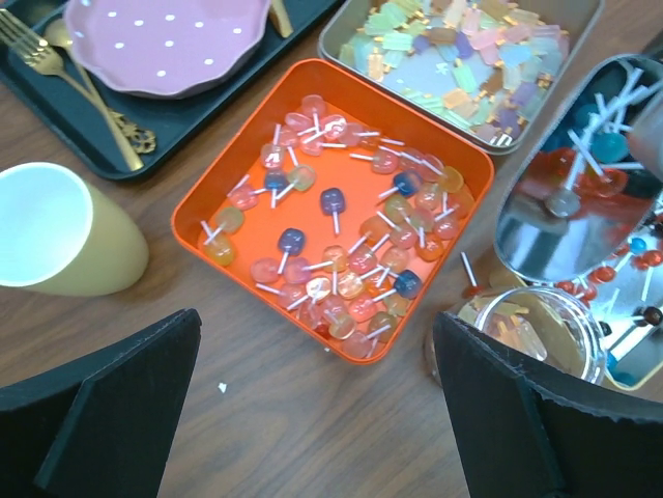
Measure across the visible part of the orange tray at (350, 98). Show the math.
Real size: about 19.1 cm
Edges: (267, 302), (401, 104)
Apparent size = sqrt((401 - 267)^2 + (302 - 104)^2) = 239 px
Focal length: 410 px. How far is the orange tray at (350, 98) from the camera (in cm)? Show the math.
Depth = focal length * real size / apparent size = 410 * 19.1 / 239 = 32.8 cm
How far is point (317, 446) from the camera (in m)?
0.306
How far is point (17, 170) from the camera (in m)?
0.255
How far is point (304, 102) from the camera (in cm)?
36.7
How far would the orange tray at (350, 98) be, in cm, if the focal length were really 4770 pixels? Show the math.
Depth = focal length * real size / apparent size = 4770 * 19.1 / 239 = 381.2 cm
